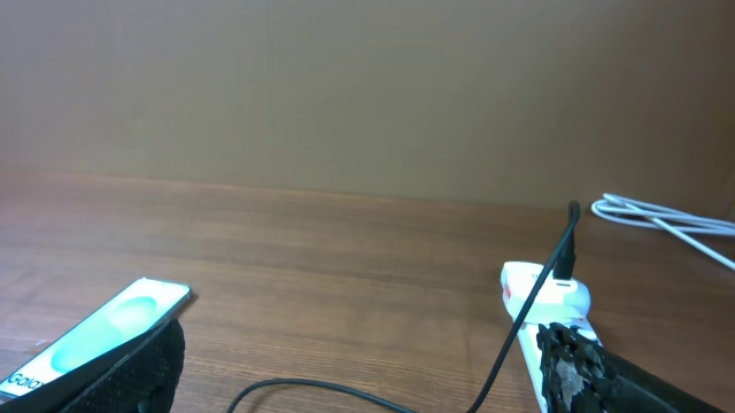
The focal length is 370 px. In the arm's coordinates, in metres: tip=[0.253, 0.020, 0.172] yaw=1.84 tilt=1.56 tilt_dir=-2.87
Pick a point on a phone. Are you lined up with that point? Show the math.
Phone: pixel (146, 303)
Where the gripper would land if lowered vertically: below the picture
Error right in the picture ≈ -0.208 m
Error up in the picture ≈ 0.213 m
Picture right, in the arm's axes = (cos(yaw), sin(yaw)) = (cos(1.84), sin(1.84)) = (-0.266, 0.964)
Picture up, in the arm's axes = (-sin(yaw), cos(yaw)) = (-0.964, -0.266)
Move = error right × picture right + error up × picture up = -0.208 × (-0.266, 0.964) + 0.213 × (-0.964, -0.266) = (-0.150, -0.257) m
New position = tip + move = (0.253, 0.020) + (-0.150, -0.257) = (0.103, -0.237) m
Length of the move = √((-0.150)² + (-0.257)²) = 0.298 m
Lined up (within 0.02 m)? 0.298 ≥ 0.02, so no
